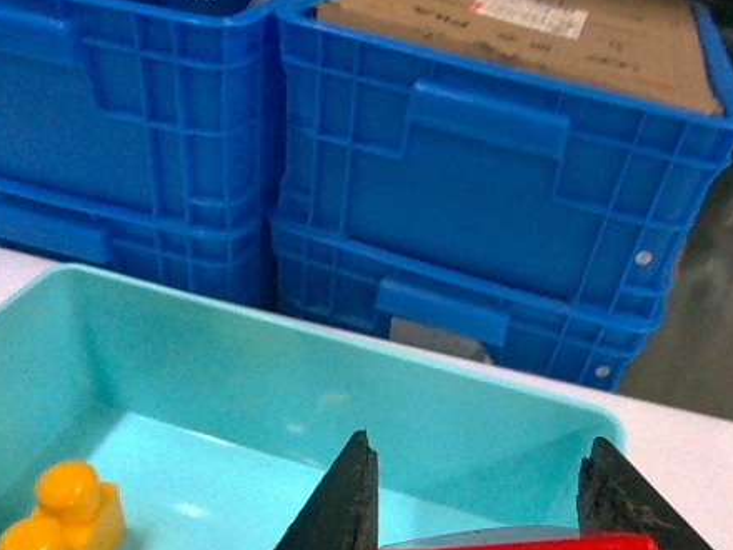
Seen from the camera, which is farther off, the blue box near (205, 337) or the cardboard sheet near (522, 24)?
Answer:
cardboard sheet
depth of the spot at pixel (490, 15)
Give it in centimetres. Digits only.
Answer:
55.4
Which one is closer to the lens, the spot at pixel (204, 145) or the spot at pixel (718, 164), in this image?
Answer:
spot at pixel (718, 164)
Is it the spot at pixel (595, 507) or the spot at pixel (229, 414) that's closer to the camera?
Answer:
spot at pixel (595, 507)
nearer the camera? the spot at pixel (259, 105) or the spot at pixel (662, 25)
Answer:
spot at pixel (259, 105)
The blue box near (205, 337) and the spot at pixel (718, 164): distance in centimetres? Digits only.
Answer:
32.7
